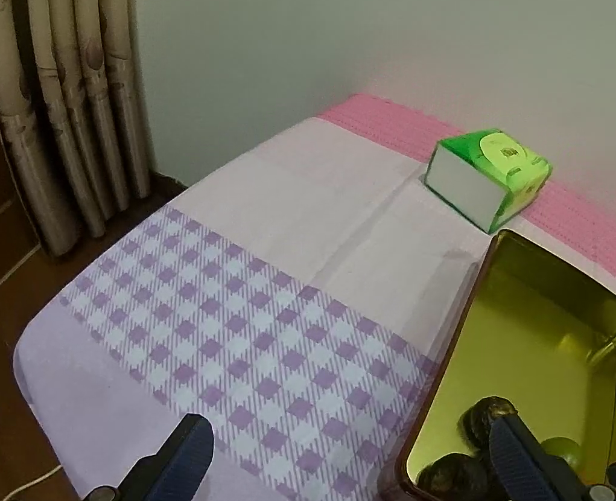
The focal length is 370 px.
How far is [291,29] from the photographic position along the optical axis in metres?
0.593

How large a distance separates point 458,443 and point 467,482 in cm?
4.9

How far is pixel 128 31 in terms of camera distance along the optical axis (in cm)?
78.6

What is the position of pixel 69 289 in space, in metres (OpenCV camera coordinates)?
(-0.206, 0.023, 0.273)

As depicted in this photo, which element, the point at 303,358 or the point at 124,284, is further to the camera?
the point at 124,284

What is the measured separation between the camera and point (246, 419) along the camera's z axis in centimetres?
21.4

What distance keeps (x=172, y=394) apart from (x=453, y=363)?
0.199 m

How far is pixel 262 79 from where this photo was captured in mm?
696

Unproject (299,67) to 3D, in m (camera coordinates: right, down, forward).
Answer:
(-0.024, -0.341, 0.634)

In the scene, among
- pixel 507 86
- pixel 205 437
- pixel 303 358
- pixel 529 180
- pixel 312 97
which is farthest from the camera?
pixel 312 97

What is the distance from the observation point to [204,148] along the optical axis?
92.4cm

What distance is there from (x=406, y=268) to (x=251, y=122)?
59.4cm

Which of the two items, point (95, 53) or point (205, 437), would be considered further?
point (95, 53)

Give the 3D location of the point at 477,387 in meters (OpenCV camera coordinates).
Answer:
(0.121, 0.096, 0.235)

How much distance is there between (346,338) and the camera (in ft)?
0.846

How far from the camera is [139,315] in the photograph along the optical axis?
261mm

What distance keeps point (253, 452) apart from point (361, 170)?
0.314 m

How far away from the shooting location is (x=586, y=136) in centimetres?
40.4

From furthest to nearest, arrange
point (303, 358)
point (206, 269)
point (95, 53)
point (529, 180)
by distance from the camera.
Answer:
point (95, 53), point (529, 180), point (206, 269), point (303, 358)

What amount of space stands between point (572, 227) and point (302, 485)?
0.443m

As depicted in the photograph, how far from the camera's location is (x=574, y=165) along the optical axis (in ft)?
1.433

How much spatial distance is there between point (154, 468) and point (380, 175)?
0.381 m

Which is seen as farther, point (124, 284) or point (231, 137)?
point (231, 137)
